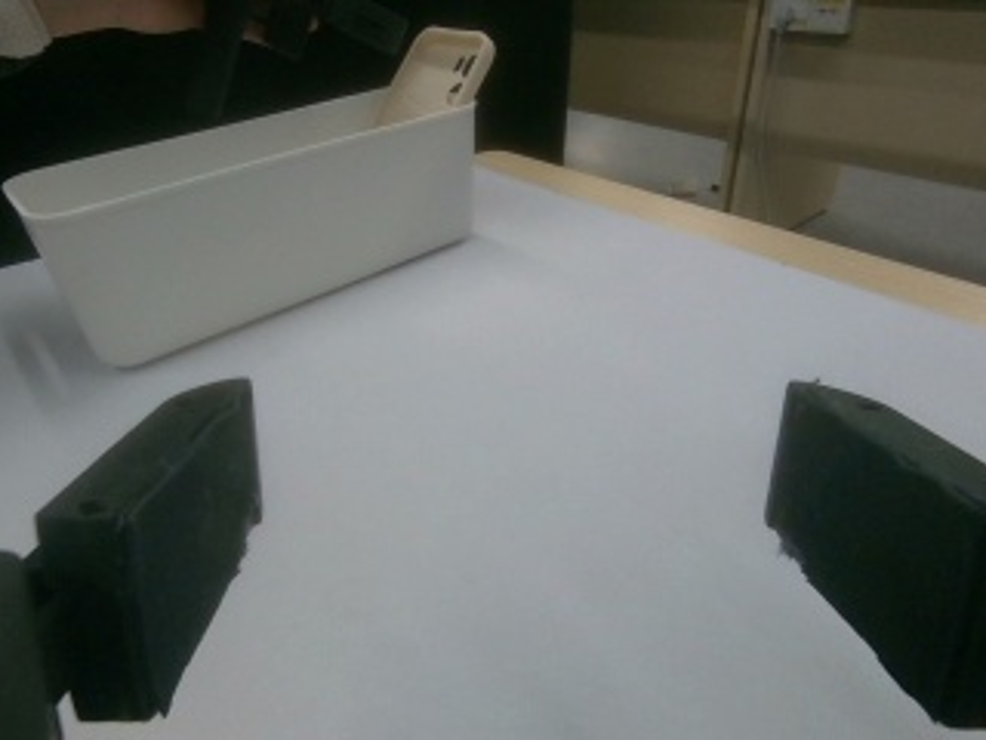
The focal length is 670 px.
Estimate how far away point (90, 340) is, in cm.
36.5
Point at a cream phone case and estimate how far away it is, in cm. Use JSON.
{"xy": [451, 53], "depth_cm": 46.1}
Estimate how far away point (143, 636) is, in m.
0.064
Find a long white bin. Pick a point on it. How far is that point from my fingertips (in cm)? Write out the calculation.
Where the fingertips would meet: pixel (505, 409), depth ≈ 11.2 cm
Long white bin: pixel (195, 229), depth ≈ 35.9 cm
Forward = object depth − fingertip depth = 35.9 − 11.2 = 24.7 cm
Right of the fingertips ≈ -14.6 cm
Down from the fingertips ≈ -8.2 cm
Distance = √(forward² + right² + down²) = √(24.7² + (-14.6)² + (-8.2)²) = 29.8 cm
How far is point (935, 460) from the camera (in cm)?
7.4
